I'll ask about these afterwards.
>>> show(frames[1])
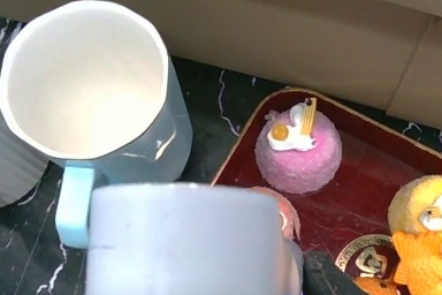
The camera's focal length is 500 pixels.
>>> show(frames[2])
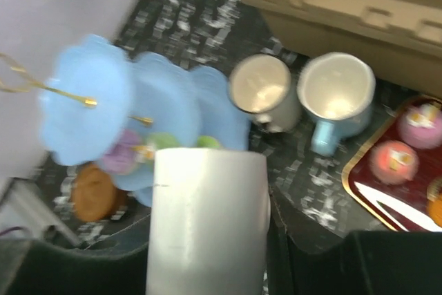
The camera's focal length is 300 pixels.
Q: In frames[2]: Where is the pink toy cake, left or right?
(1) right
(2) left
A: (1)
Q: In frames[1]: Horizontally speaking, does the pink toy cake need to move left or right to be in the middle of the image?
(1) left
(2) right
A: (1)
